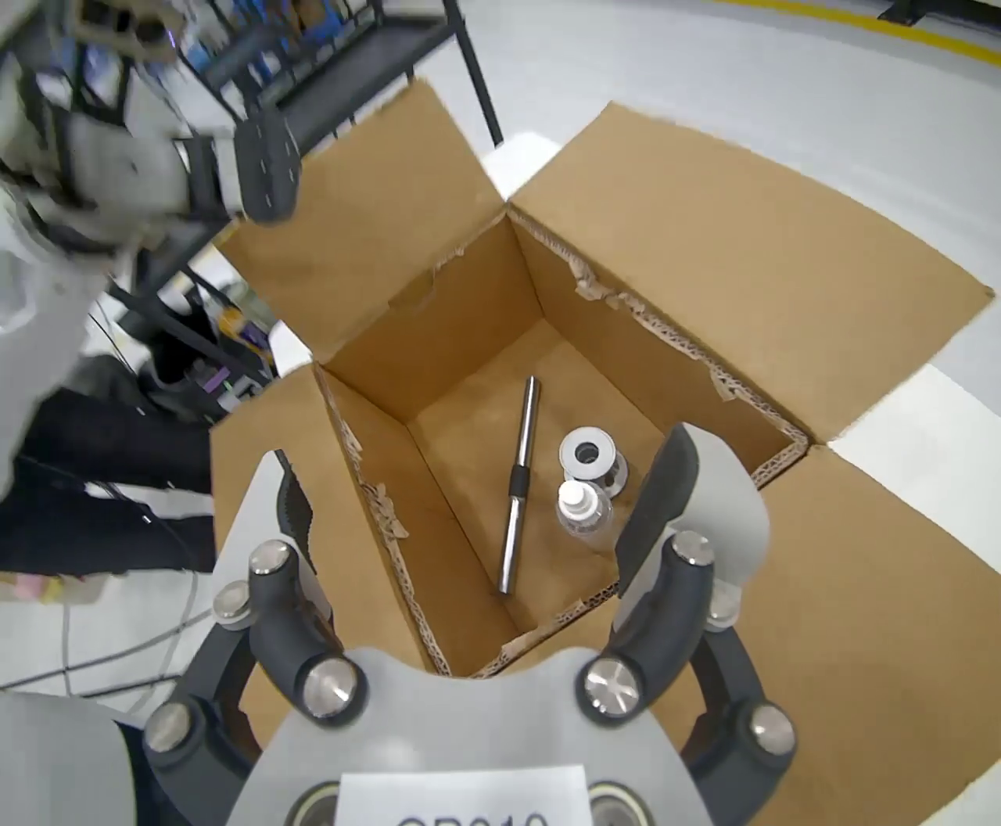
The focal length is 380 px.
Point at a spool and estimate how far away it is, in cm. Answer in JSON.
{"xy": [589, 457], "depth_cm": 32.2}
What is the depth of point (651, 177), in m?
0.273
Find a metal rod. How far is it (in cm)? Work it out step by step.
Pixel: (529, 405)
Edges: (505, 594), (532, 376)
Size in pixels = √((532 - 505)² + (594 - 376)²) = 220 px
Actual size ≈ 21.9 cm
Distance from the camera = focal length × actual size / size in pixels = 380 × 21.9 / 220 = 37.8 cm
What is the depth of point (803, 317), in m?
0.199
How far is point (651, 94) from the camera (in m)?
1.485
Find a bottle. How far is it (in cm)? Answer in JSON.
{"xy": [582, 503], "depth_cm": 27.9}
